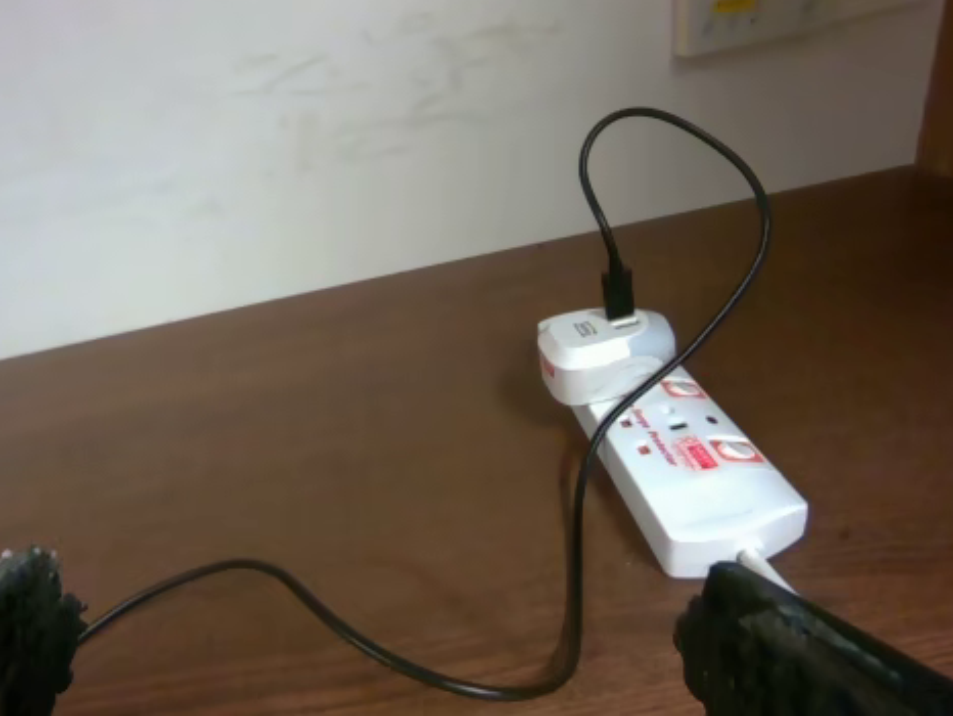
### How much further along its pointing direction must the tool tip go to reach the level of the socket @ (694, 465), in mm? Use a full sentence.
Along where the gripper points, the separation between its tips and the socket @ (694, 465) is 185mm.

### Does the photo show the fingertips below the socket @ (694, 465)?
Yes.

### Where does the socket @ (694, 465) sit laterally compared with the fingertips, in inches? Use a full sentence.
The lateral move that lines the hand up with the socket @ (694, 465) is 5.6in to the right.

